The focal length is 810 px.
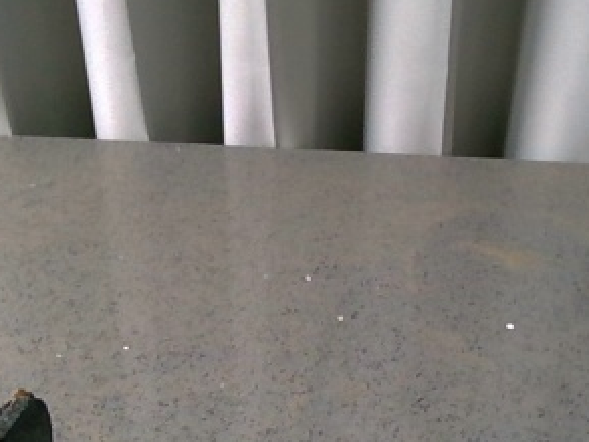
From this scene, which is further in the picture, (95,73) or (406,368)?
(95,73)

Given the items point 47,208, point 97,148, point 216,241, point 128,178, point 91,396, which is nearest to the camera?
point 91,396

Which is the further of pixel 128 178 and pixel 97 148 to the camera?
pixel 97 148

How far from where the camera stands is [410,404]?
0.45 metres

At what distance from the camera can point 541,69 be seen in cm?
70.5

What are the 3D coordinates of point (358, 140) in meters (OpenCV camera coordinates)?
(0.061, -0.077, 0.779)

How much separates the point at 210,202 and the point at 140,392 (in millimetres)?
234

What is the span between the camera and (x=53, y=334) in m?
0.51

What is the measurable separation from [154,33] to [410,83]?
22.5 cm

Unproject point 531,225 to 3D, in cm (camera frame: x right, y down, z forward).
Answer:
(18.8, 0.3, 63.9)

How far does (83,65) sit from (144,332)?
358mm

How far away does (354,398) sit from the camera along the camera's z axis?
45.7 cm

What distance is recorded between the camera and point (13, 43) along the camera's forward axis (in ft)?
2.37

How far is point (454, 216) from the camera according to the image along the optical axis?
648 mm

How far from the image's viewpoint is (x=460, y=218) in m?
0.64

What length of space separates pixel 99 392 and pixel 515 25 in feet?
1.55

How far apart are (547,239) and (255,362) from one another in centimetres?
26.6

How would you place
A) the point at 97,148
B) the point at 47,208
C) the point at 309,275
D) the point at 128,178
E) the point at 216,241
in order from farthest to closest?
the point at 97,148, the point at 128,178, the point at 47,208, the point at 216,241, the point at 309,275

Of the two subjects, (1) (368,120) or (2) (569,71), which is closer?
(2) (569,71)

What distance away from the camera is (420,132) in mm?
725

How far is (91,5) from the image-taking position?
2.236 feet

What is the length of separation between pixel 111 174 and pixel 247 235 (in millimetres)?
160

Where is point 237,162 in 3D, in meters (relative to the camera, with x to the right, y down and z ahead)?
(-0.052, -0.053, 0.734)
